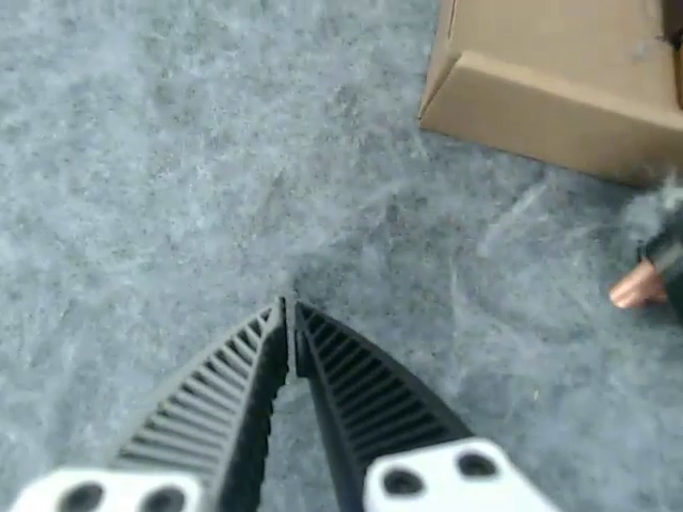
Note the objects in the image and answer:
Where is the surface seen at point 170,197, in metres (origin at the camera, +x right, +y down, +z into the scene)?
(-0.057, -0.020, 0.162)

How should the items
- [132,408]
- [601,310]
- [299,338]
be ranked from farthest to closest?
[601,310], [132,408], [299,338]

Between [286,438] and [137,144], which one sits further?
[137,144]

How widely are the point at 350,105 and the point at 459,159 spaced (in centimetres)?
4.4

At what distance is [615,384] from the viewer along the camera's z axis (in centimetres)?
15.8

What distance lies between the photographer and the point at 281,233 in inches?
6.38

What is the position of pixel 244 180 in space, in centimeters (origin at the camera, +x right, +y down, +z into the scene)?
(-3.3, -2.6, 16.6)

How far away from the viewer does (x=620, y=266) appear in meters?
0.170

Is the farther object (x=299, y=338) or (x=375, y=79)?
(x=375, y=79)

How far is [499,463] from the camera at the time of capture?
2.86 inches

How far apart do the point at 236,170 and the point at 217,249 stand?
0.029 m

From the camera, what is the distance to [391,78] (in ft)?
0.596

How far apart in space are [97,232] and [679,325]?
0.650 feet

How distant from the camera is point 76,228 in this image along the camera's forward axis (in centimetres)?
15.6

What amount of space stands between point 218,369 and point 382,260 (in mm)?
78

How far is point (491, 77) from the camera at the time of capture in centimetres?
14.2

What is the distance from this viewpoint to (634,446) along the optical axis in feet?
0.504

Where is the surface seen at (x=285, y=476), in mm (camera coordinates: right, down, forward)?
(-16, 65, 142)

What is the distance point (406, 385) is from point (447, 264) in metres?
0.079

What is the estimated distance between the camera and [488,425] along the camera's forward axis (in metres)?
0.151

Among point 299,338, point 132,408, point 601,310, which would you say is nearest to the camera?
point 299,338

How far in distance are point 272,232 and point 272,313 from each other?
4.6cm
